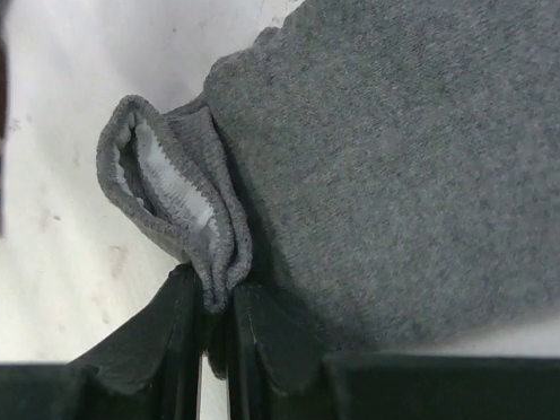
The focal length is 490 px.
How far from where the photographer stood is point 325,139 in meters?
0.130

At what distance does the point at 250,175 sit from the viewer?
14.0 cm

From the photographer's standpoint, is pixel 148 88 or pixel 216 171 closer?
pixel 216 171

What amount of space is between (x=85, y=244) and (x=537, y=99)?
0.172m

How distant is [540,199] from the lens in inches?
4.15

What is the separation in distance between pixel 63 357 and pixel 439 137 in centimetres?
18.1

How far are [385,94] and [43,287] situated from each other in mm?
181

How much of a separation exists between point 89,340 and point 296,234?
0.386ft

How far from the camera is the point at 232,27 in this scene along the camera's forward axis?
0.163 meters

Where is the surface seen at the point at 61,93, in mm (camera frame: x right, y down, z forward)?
(-103, -55, 222)

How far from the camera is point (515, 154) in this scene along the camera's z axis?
10.8cm

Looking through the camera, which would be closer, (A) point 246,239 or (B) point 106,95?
(A) point 246,239

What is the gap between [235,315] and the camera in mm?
116

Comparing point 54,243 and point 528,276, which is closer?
point 528,276

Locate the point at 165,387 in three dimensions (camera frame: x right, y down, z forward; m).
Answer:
(-0.016, 0.024, 0.065)

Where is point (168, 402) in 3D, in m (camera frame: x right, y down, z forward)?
(-0.016, 0.027, 0.068)

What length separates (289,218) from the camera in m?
0.133

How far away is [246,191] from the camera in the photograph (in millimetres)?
140

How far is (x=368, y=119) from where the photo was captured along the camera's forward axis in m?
0.124

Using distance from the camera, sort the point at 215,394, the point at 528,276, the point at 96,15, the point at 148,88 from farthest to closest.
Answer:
the point at 96,15 > the point at 148,88 > the point at 215,394 > the point at 528,276

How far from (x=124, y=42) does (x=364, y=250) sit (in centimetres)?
13.7

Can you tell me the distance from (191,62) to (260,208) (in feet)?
0.223

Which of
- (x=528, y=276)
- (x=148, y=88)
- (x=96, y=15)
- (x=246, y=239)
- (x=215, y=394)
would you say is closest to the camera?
(x=528, y=276)
